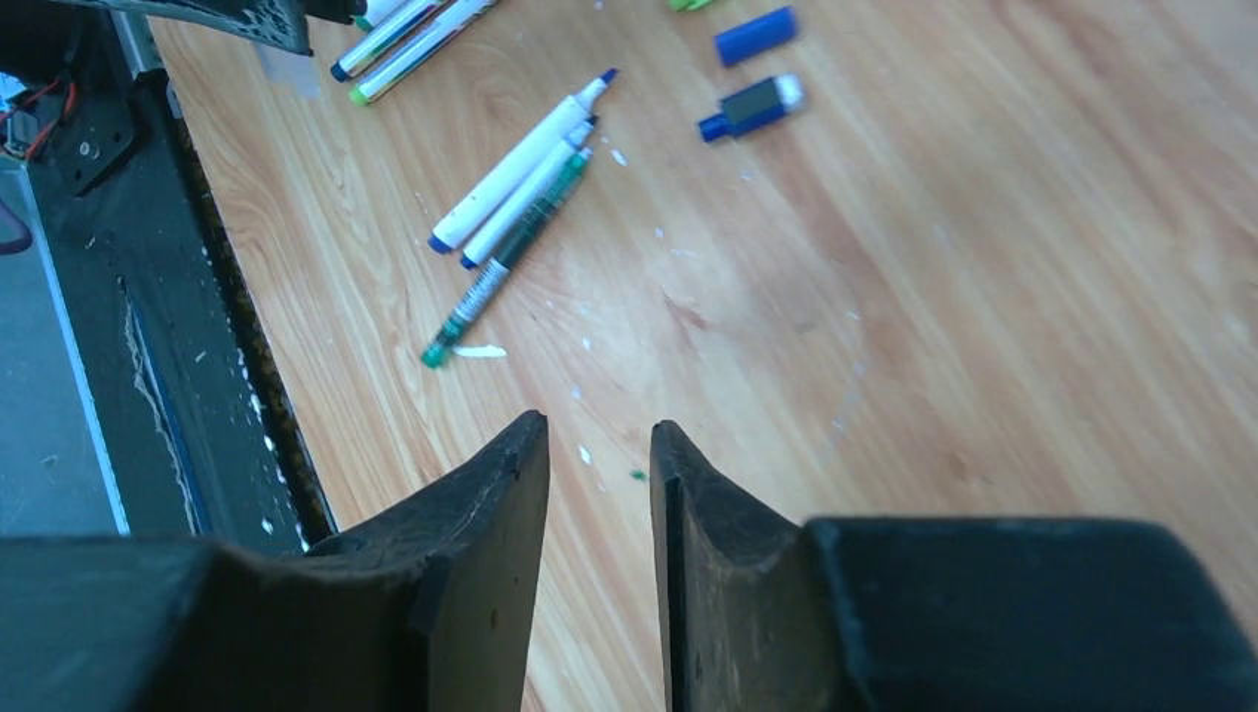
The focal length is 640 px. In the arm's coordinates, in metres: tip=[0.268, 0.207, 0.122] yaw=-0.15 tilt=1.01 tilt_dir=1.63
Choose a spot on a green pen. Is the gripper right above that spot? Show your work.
Green pen: at (525, 230)
Going straight down, the gripper lands at: (698, 423)
Gap right in the image ≈ -0.073 m
Gap up in the image ≈ 0.083 m
Image right, in the arm's axes = (cos(yaw), sin(yaw)) = (cos(-0.15), sin(-0.15)) = (0.989, -0.149)
Image up, in the arm's axes = (-sin(yaw), cos(yaw)) = (0.149, 0.989)
Move = gap right × image right + gap up × image up = -0.073 × (0.989, -0.149) + 0.083 × (0.149, 0.989) = (-0.060, 0.093) m
Goal = tip + move = (0.268, 0.207) + (-0.060, 0.093) = (0.208, 0.300) m
Distance to move = √((-0.060)² + 0.093²) = 0.111 m
Lined up (within 0.02 m)? 0.111 ≥ 0.02, so no
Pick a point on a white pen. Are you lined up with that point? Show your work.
White pen: at (478, 251)
Going straight down, the gripper lands at: (698, 423)
Gap right in the image ≈ -0.095 m
Gap up in the image ≈ 0.076 m
Image right, in the arm's axes = (cos(yaw), sin(yaw)) = (cos(-0.15), sin(-0.15)) = (0.989, -0.149)
Image up, in the arm's axes = (-sin(yaw), cos(yaw)) = (0.149, 0.989)
Move = gap right × image right + gap up × image up = -0.095 × (0.989, -0.149) + 0.076 × (0.149, 0.989) = (-0.083, 0.089) m
Goal = tip + move = (0.268, 0.207) + (-0.083, 0.089) = (0.185, 0.296) m
Distance to move = √((-0.083)² + 0.089²) = 0.122 m
Lined up (within 0.02 m)? 0.122 ≥ 0.02, so no
